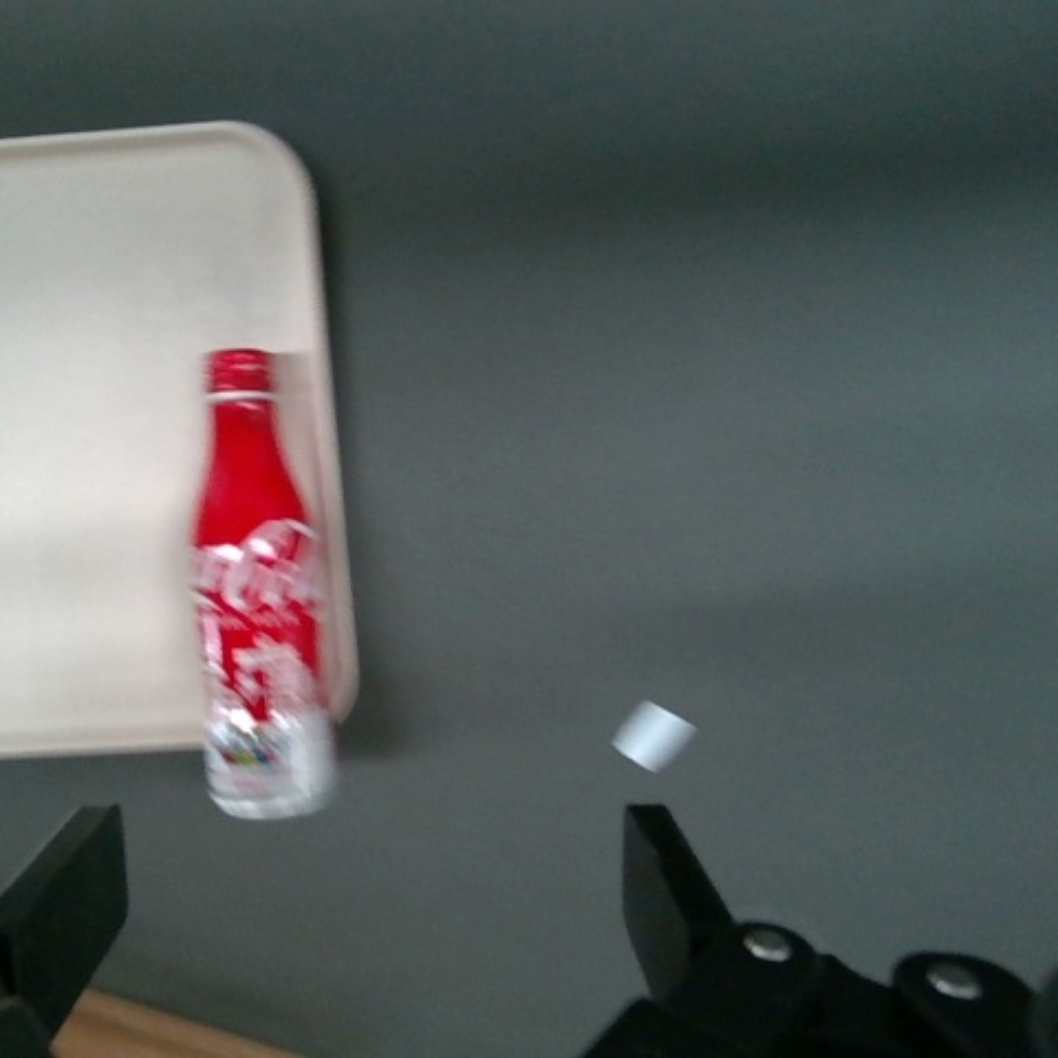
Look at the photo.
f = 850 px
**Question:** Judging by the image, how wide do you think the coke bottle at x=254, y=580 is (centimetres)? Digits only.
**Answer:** 5.2

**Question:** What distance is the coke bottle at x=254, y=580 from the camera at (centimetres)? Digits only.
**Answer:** 34.4

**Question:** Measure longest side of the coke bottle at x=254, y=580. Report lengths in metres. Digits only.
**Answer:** 0.197

